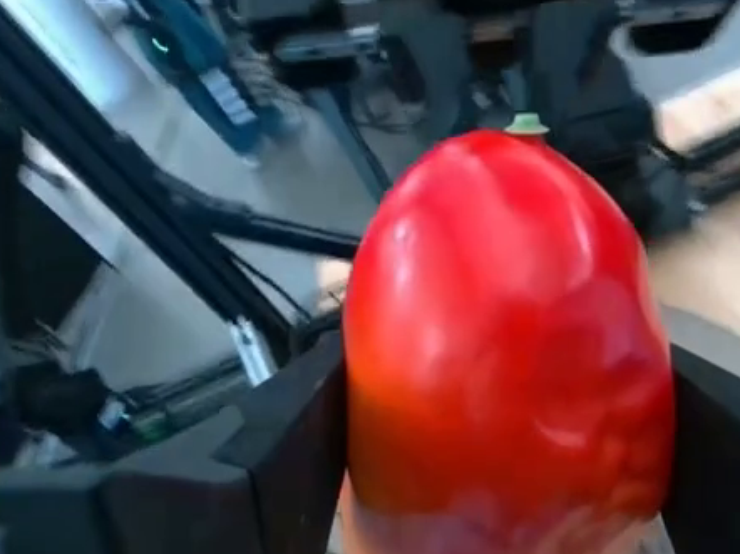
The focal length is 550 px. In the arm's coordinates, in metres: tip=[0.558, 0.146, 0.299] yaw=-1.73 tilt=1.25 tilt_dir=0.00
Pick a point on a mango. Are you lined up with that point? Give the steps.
Mango: pixel (509, 312)
Where the gripper would land, going straight down: (484, 368)
Offset right in the image ≈ 0.014 m
Offset up in the image ≈ -0.016 m, after correcting for the viewing angle (in raw pixels, the point is above the landing spot)
Image right, in the arm's axes = (cos(yaw), sin(yaw)) = (cos(-1.73), sin(-1.73)) = (-0.159, -0.987)
Image up, in the arm's axes = (-sin(yaw), cos(yaw)) = (0.987, -0.159)
Move = offset right * image right + offset up * image up = 0.014 * (-0.159, -0.987) + (-0.016) * (0.987, -0.159) = (-0.018, -0.011) m
Goal = tip + move = (0.558, 0.146) + (-0.018, -0.011) = (0.540, 0.135) m
Distance to move = sqrt((-0.018)^2 + (-0.011)^2) = 0.021 m
Lined up (within 0.02 m)? 0.021 >= 0.02, so no
